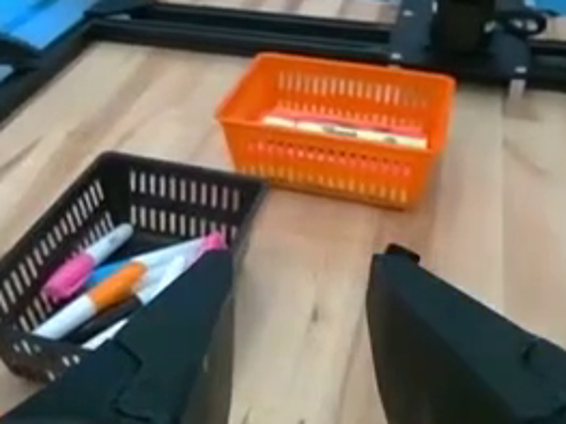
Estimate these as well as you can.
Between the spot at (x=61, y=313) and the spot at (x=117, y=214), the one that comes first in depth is the spot at (x=61, y=313).
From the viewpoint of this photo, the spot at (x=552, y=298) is 0.416 meters away.
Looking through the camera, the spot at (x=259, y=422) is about 0.344 meters away.
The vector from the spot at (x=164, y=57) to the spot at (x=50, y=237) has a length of 0.335 meters.
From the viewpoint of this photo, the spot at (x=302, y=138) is 0.464 meters away.
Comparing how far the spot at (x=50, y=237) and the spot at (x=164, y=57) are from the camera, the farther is the spot at (x=164, y=57).
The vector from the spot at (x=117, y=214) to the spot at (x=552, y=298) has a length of 0.268 meters.
